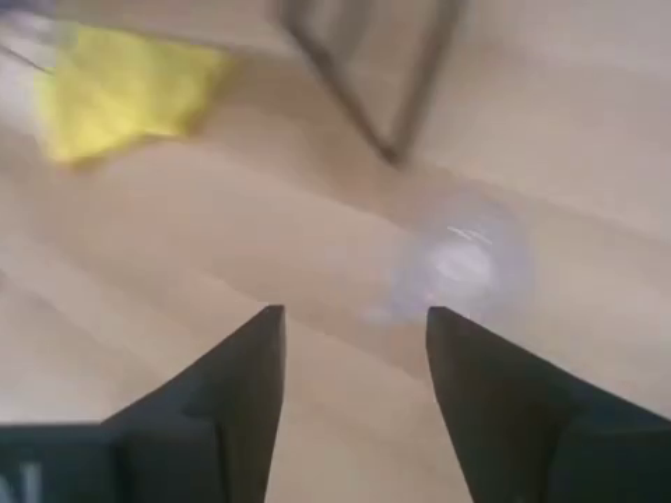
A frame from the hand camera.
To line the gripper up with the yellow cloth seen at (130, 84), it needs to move 186 mm to the left.
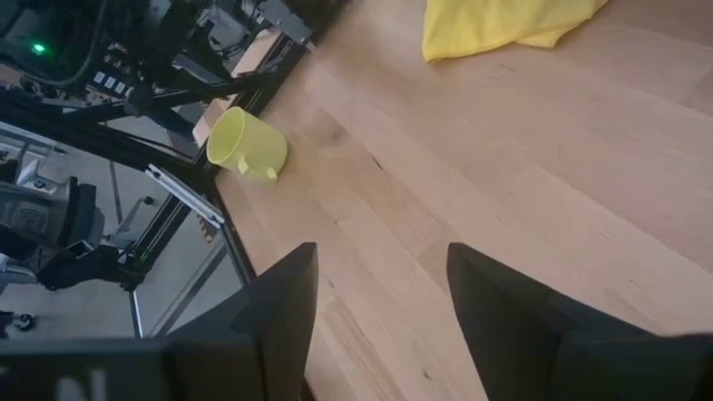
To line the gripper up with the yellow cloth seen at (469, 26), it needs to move 113 mm to the right.
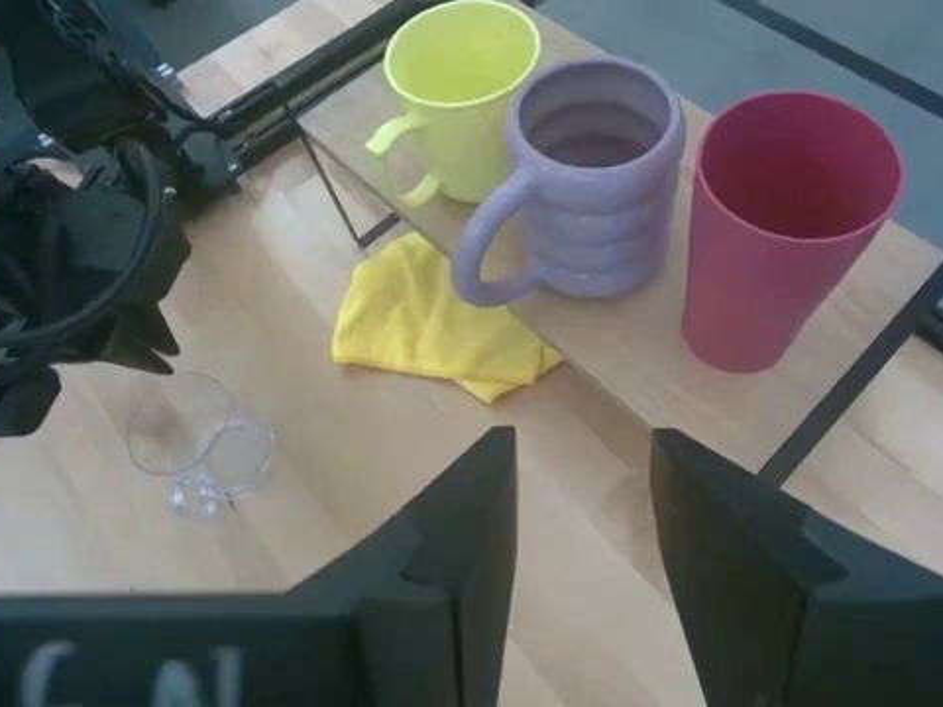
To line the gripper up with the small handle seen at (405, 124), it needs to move 84 mm to the left.
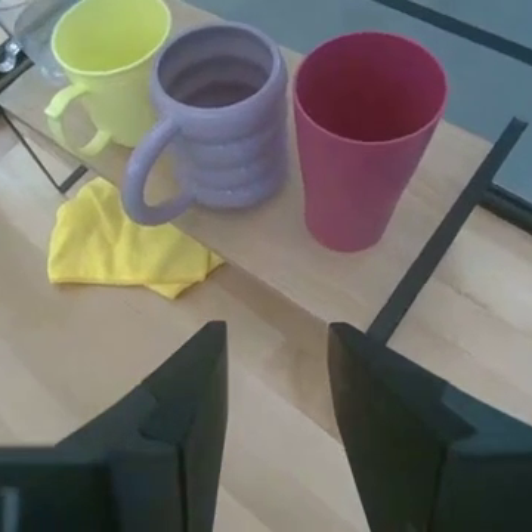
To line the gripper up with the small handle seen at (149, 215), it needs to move 75 mm to the left.
